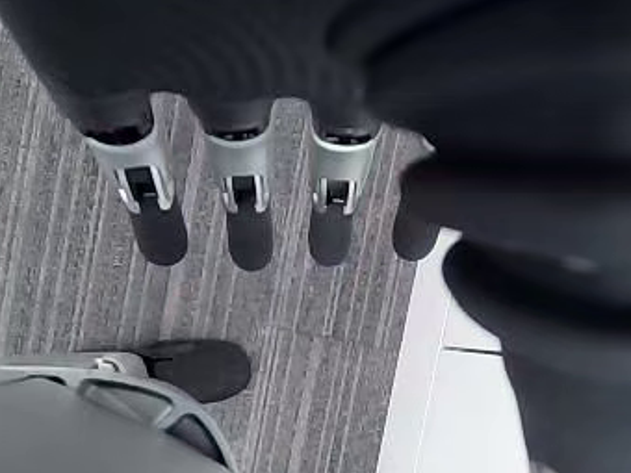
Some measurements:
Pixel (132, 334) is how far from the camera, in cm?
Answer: 54.4
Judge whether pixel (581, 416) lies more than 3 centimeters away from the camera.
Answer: yes
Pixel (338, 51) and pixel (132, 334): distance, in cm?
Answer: 51.2
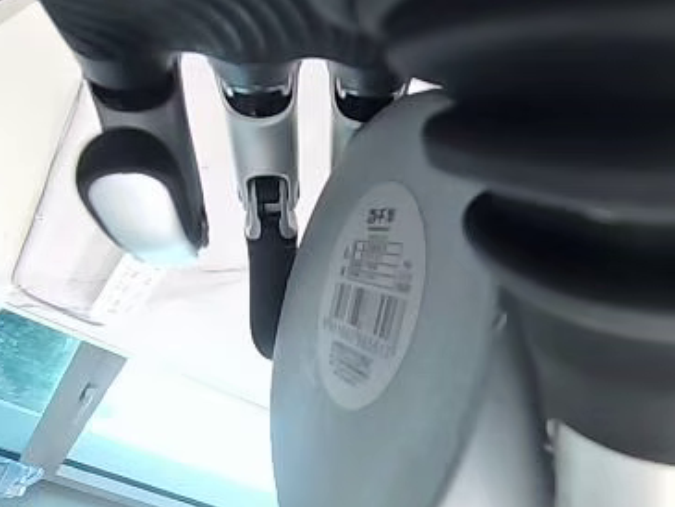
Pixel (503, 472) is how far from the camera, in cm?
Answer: 7.5
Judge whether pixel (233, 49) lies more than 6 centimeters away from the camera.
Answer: yes
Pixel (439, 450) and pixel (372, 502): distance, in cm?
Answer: 1.7
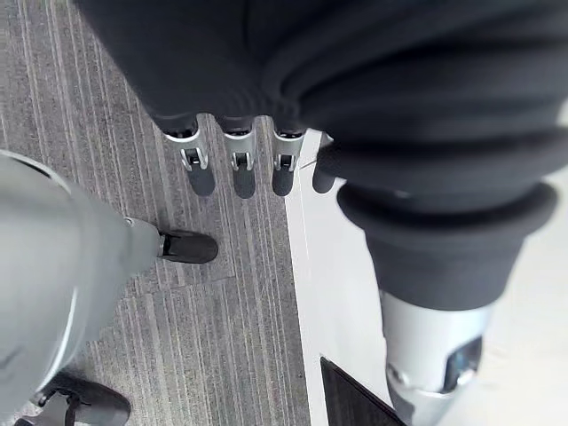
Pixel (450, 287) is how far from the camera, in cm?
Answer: 7.3
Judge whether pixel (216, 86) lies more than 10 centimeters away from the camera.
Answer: no
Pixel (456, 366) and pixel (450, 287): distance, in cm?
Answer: 3.4
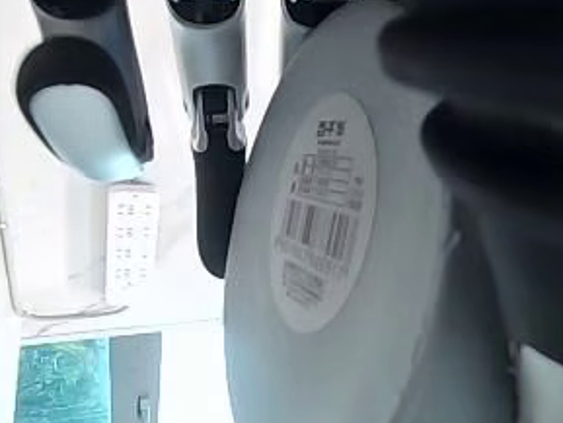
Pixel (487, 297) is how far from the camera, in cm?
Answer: 7.1
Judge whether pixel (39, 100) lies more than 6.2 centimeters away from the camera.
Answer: yes
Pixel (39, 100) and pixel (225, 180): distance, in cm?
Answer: 6.0
